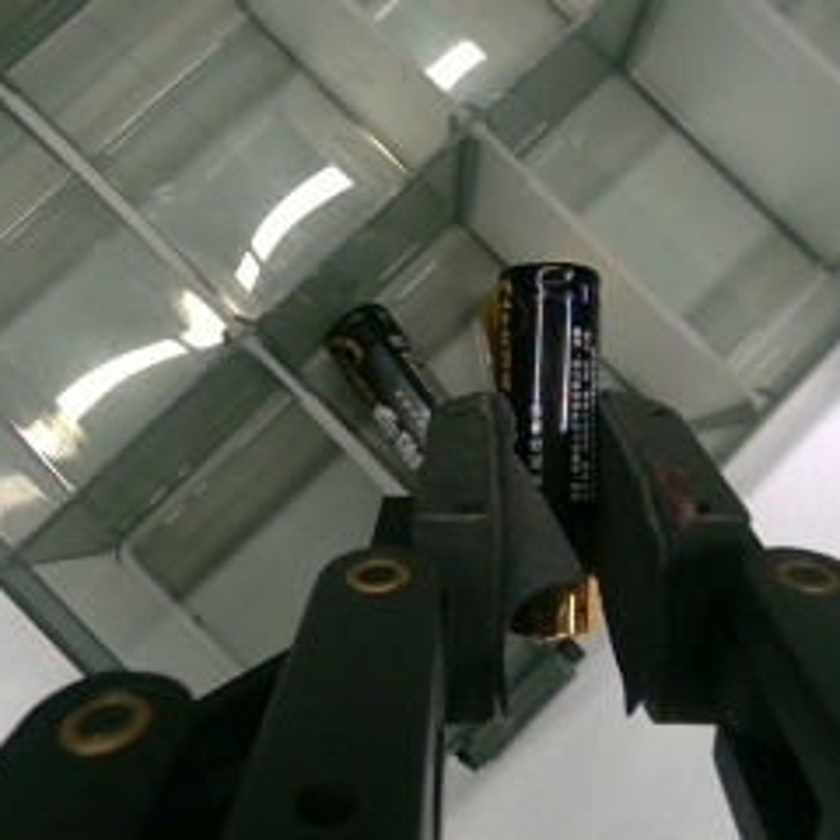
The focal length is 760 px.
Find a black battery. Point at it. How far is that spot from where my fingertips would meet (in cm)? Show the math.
Where the fingertips would meet: at (538, 471), depth ≈ 11.4 cm
Black battery: at (365, 341), depth ≈ 13.8 cm
Forward = object depth − fingertip depth = 13.8 − 11.4 = 2.4 cm
Right of the fingertips ≈ -2.9 cm
Down from the fingertips ≈ -2.2 cm
Distance = √(forward² + right² + down²) = √(2.4² + (-2.9)² + (-2.2)²) = 4.4 cm
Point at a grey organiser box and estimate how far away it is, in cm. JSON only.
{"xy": [743, 187], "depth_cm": 16.0}
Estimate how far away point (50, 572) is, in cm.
11.8
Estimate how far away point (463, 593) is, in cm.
7.1
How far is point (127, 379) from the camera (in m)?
0.150
